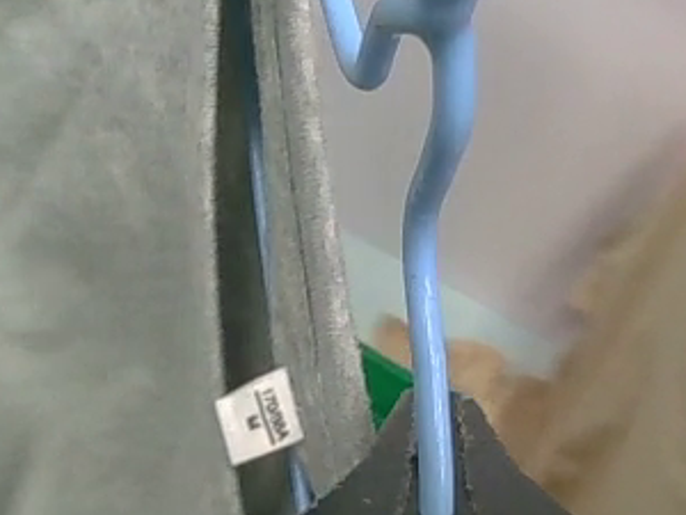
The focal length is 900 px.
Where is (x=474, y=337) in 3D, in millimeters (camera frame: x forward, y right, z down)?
(877, 132, 78)

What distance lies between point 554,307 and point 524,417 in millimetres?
132

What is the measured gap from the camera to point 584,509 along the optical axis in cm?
62.1

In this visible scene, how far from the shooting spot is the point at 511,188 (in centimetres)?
79.9

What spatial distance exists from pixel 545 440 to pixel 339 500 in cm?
68.1

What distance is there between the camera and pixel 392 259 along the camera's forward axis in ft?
3.005

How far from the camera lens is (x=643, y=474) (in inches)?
20.35

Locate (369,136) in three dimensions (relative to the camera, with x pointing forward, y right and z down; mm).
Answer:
(835, 26, -113)

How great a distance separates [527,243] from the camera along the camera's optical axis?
833 millimetres

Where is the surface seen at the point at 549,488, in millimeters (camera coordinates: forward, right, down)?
(716, 171, 189)

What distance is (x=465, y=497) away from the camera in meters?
0.093

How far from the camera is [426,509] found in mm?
91

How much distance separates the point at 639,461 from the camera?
536 millimetres

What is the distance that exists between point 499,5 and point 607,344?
0.273m

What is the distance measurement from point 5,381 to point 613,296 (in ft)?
1.615

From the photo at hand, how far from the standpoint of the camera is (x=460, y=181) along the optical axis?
819 mm
